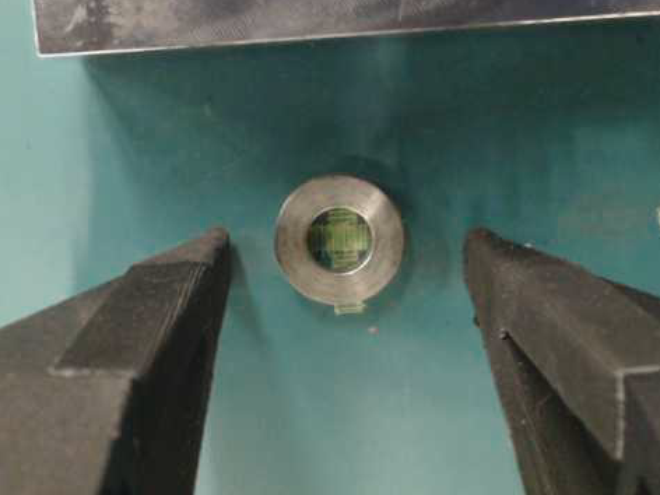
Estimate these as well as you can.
Judging by eye, the teal counter seen at (31, 189) is 16.6 cm from the camera.
The camera's distance to the spot at (334, 295) is greater than its distance to the spot at (190, 347) by 4.7 cm.
The estimated distance from the spot at (537, 31) to the spot at (190, 347) is 8.8 cm.
Looking at the spot at (361, 235) and the spot at (557, 284), what sits nearer the lens is the spot at (557, 284).
A straight line from the teal counter seen at (31, 189) to the spot at (557, 284) would be 9.7 cm long.
The camera sees the spot at (263, 146) at a depth of 16.6 cm.
